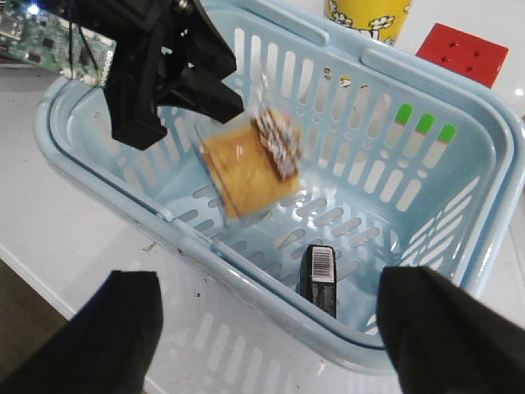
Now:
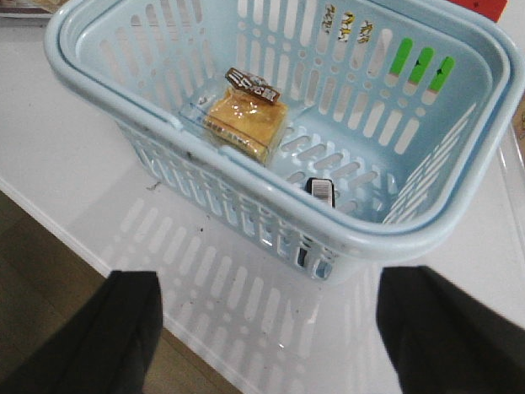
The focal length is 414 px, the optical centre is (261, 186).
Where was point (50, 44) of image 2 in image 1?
[40, 127]
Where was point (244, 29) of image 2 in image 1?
[241, 85]
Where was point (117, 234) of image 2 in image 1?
hidden
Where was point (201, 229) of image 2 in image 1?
[198, 294]
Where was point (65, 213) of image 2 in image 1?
[58, 278]
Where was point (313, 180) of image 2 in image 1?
[314, 247]
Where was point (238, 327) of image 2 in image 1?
out of view
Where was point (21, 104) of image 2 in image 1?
[16, 160]
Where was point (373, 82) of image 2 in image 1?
[373, 142]
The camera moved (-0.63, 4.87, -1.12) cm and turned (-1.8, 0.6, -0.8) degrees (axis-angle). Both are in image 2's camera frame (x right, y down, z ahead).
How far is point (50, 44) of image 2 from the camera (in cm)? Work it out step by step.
Match in image 1: (40, 127)
Lens distortion: small
Corrected for the turn = (40, 127) rotated by (1.8, -0.6, 0.8) degrees = (34, 110)
Disparity in y = 110 - 44 = 66 px
Pixels from centre = 110 - 186 = -76 px
Depth = (focal length * move down - pixels from centre * move ahead) / disparity = (414 * 4.87 - (-76) * (-1.12)) / 66 = (2016.18 - 85.12) / 66 = 1931.06 / 66 = 29.3 cm
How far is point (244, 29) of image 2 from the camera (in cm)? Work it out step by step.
Match in image 1: (241, 85)
Lens distortion: small
Corrected for the turn = (241, 85) rotated by (1.8, -0.6, 0.8) degrees = (238, 71)
Disparity in y = 71 - 29 = 42 px
Pixels from centre = 71 - 186 = -115 px
Depth = (focal length * move down - pixels from centre * move ahead) / disparity = (414 * 4.87 - (-115) * (-1.12)) / 42 = (2016.18 - 128.8) / 42 = 1887.38 / 42 = 44.9 cm
